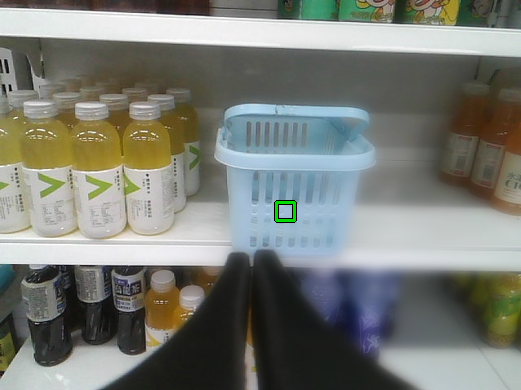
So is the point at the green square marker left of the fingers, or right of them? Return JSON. {"answer": "right"}
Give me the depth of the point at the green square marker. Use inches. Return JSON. {"answer_in": 19.6}
